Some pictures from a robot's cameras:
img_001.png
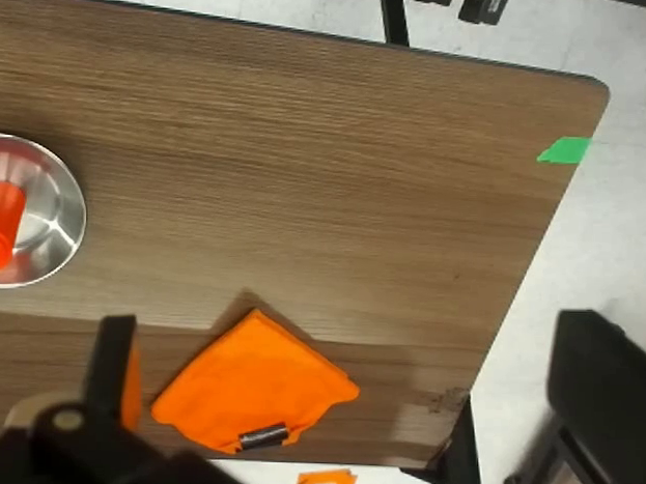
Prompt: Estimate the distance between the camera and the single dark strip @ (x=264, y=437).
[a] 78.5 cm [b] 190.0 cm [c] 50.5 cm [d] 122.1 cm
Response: a

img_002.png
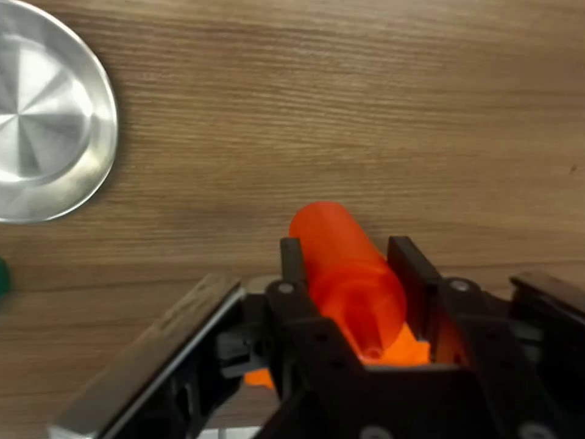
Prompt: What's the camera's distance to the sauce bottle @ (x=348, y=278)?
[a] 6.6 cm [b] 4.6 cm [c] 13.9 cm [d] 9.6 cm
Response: c

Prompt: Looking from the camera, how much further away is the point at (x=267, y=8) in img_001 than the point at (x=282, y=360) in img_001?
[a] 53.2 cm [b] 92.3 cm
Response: a

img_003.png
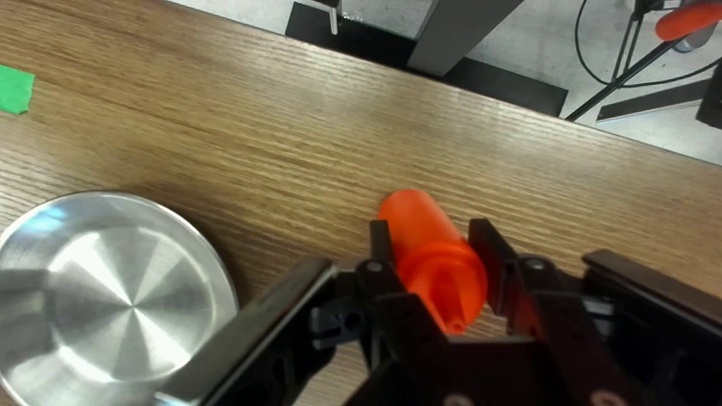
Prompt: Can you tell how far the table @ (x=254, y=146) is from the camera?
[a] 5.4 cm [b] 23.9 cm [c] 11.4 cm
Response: b

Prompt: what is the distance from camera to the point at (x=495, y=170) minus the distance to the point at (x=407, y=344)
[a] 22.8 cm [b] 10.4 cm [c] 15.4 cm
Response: c

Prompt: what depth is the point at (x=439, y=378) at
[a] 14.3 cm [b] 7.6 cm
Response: b

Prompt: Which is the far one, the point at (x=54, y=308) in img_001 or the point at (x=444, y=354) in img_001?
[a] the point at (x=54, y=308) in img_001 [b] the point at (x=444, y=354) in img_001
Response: b

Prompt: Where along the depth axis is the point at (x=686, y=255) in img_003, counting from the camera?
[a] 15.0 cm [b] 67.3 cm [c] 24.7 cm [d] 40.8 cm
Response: c

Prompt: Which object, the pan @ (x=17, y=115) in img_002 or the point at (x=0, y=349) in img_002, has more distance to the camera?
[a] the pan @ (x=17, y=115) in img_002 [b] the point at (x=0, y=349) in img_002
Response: b

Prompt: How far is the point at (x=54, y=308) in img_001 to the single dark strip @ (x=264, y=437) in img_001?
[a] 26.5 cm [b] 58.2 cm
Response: a

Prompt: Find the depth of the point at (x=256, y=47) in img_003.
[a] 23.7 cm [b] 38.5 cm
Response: a

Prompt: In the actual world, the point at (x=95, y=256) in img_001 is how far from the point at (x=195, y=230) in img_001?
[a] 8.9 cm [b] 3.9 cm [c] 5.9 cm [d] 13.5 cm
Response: a

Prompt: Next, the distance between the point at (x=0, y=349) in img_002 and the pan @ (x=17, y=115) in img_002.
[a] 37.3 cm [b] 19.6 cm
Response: b

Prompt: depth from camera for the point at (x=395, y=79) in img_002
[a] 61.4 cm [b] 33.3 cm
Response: b

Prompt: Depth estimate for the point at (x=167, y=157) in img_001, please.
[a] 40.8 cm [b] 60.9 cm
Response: b

